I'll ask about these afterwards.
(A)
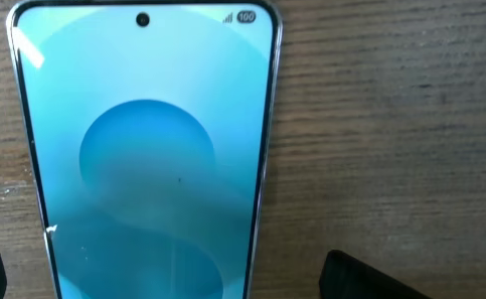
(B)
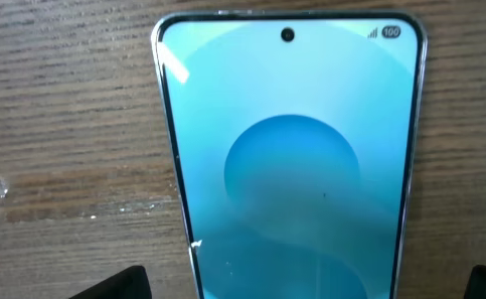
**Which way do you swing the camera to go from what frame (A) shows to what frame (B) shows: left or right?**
Left.

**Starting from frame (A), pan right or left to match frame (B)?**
Left.

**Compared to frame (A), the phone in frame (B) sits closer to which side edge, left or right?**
Right.

